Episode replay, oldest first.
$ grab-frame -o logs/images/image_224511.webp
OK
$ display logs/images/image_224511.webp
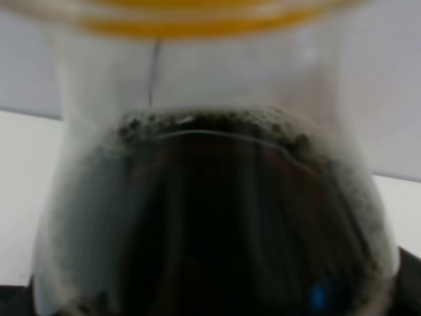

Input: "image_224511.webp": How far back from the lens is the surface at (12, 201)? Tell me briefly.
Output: 33.2 cm or so.
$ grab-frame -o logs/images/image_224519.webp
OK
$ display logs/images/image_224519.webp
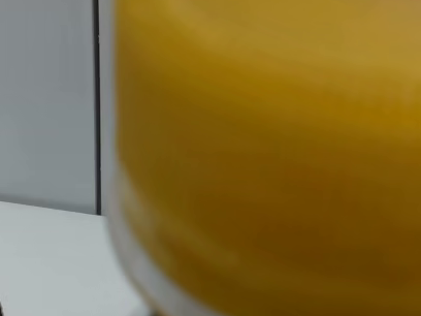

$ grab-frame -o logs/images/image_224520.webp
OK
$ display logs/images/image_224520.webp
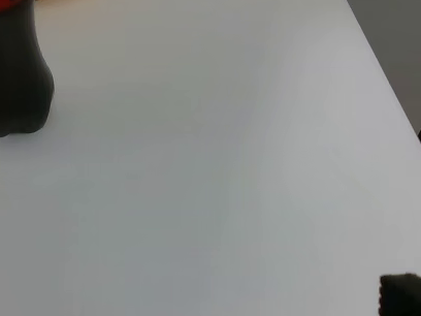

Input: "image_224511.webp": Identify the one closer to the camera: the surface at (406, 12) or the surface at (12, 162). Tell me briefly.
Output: The surface at (406, 12) sits closer.
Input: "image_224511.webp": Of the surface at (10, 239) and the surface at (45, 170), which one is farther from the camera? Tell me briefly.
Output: The more distant is the surface at (45, 170).
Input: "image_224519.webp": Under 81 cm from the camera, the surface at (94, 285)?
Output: yes
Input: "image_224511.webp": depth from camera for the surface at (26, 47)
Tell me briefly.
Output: Maybe 36.1 cm.
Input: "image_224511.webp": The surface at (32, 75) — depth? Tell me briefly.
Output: Roughly 38.3 cm.
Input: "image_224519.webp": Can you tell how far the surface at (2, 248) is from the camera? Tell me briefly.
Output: Looks like 38.3 cm.
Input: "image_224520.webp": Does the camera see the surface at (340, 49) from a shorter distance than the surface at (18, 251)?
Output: no
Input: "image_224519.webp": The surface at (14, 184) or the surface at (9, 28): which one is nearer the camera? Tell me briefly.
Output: The surface at (9, 28), by the look of it.
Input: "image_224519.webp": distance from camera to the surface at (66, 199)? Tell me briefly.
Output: About 42.1 cm from the camera.
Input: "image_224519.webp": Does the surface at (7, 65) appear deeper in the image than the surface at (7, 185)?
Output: no
